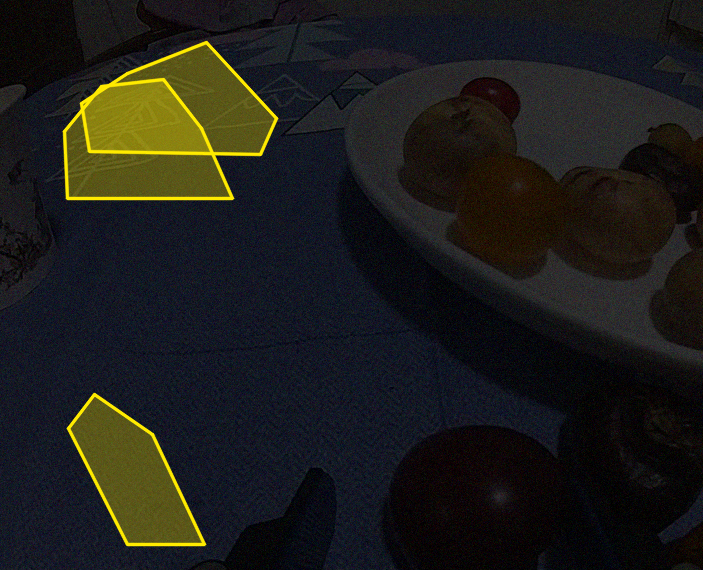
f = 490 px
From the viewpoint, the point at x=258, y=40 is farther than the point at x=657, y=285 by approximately 26.9 cm.
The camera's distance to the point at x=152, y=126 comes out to 31.1 cm.
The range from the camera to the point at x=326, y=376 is 15.0 cm.
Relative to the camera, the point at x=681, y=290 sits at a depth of 13.1 cm.
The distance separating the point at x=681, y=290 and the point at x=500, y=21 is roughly 45.7 cm.
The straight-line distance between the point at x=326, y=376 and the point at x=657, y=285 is 12.8 cm.
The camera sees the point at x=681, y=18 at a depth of 108.7 cm.
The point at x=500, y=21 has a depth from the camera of 47.4 cm.
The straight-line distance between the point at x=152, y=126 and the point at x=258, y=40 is 17.8 cm.
